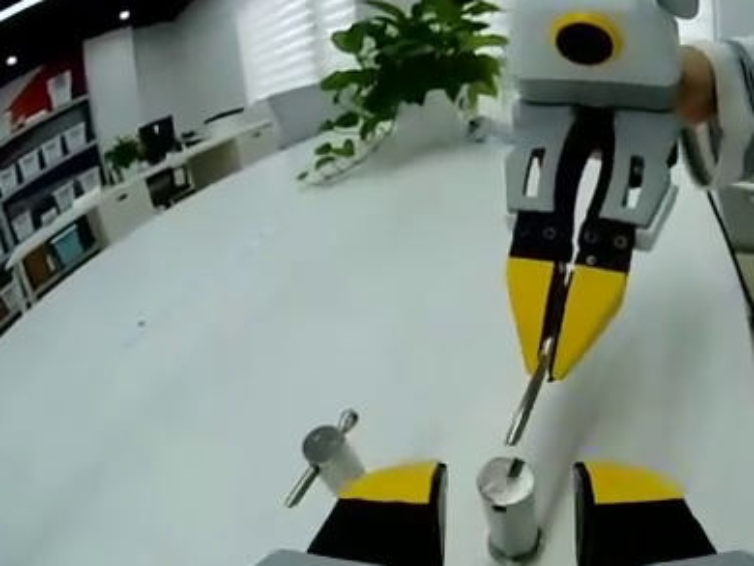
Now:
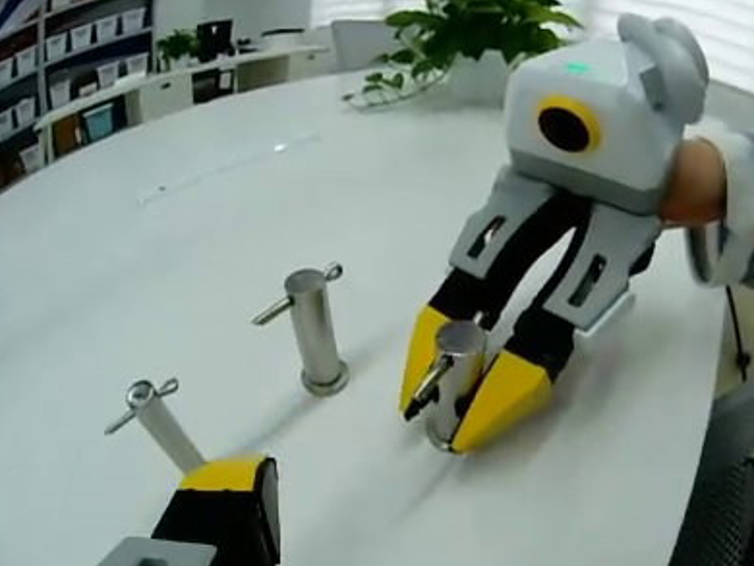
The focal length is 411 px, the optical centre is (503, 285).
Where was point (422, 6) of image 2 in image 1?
[353, 63]
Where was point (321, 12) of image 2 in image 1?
[256, 88]
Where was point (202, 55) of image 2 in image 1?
[150, 157]
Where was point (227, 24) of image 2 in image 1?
[167, 121]
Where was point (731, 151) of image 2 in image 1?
moved
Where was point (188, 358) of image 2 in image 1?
[221, 519]
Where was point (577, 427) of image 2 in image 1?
hidden
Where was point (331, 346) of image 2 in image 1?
hidden
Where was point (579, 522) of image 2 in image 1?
out of view
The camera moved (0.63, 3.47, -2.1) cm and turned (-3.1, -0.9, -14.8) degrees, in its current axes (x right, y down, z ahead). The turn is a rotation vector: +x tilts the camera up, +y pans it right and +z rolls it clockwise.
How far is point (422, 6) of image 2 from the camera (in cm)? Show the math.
Match in image 1: (353, 63)
Lens distortion: too large to triangulate
Estimated depth ≈ 256.3 cm
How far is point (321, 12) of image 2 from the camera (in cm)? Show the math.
Match in image 1: (256, 88)
Lens distortion: too large to triangulate
Estimated depth ≈ 308.7 cm
